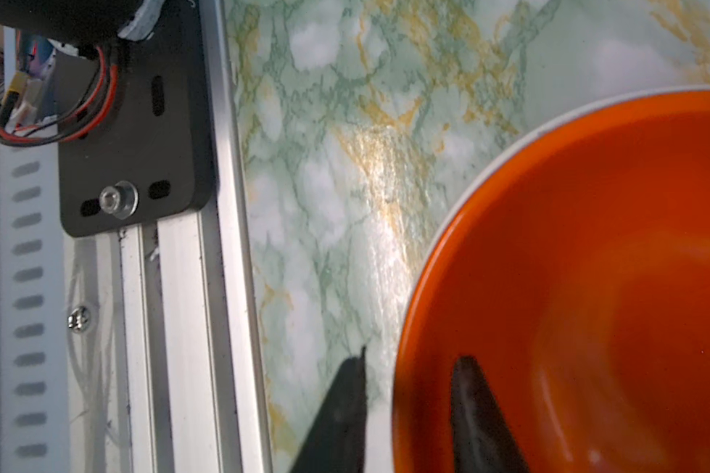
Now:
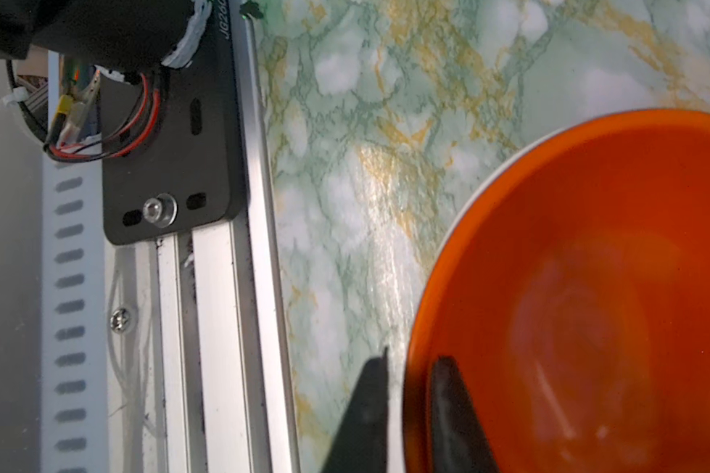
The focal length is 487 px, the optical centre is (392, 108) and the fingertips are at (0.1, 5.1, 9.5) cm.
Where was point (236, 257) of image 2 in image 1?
[205, 251]
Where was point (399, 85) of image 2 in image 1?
[385, 60]
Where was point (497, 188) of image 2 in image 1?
[500, 179]
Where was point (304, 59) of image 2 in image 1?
[279, 30]
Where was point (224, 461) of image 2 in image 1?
out of view
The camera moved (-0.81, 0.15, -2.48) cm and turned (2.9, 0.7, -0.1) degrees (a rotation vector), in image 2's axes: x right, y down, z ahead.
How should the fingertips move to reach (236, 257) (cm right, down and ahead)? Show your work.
Same point in image 1: (205, 251)
Lens distortion: small
Corrected for the turn = (205, 251) rotated by (-2.9, -0.7, 0.1) degrees = (195, 279)
Shift in x = 195 - 236 = -41 px
Pixels from centre = 195 - 392 = -197 px
Depth = (focal length * move right - pixels from centre * move ahead) / shift = (487 * (-0.81) - (-197) * (-2.48)) / (-41) = (-394.47 - 488.56) / (-41) = -883.03 / (-41) = 21.5 cm
Right of the camera ~ -6.9 cm
Down from the camera ~ 6.2 cm
From the fingertips = (right, down, depth) - fingertips = (-6.9, 6.2, 21.5) - (0.1, 5.1, 9.5) = (-7.0, 1.1, 12.0) cm
Would the fingertips close on that exact spot? no
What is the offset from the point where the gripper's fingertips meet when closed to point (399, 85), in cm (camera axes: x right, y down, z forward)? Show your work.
Same point in image 1: (385, 60)
Lens distortion: small
Corrected for the turn = (385, 60) rotated by (-2.9, -0.7, 0.1) degrees = (379, 85)
Shift in x = 379 - 399 = -20 px
Pixels from centre = 379 - 392 = -13 px
Depth = (focal length * move right - pixels from centre * move ahead) / shift = (487 * (-0.81) - (-13) * (-2.48)) / (-20) = (-394.47 - 32.24) / (-20) = -426.71 / (-20) = 21.3 cm
Right of the camera = (x - centre x) * depth / focal length = (399 - 392) * 21.3 / 487 = 0.3 cm
Down from the camera = (y - centre y) * depth / focal length = (85 - 108) * 21.3 / 487 = -1.0 cm
From the fingertips = (right, down, depth) - fingertips = (0.3, -1.0, 21.3) - (0.1, 5.1, 9.5) = (0.2, -6.1, 11.8) cm
Would the fingertips close on that exact spot? no
